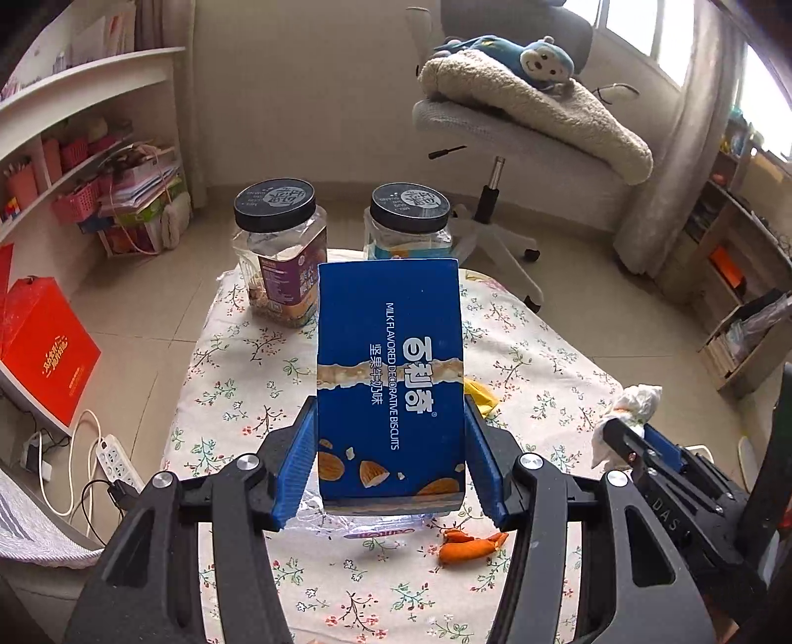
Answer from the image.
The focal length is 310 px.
If x were measured rightward from the left edge, which of the floral cloth @ column 251, row 376 and the image centre would have the higher x, the object or the centre? the centre
If this photo were cut into a left photo and a right photo, which one, right or left, would the floral cloth @ column 251, row 376 mostly fit into? left
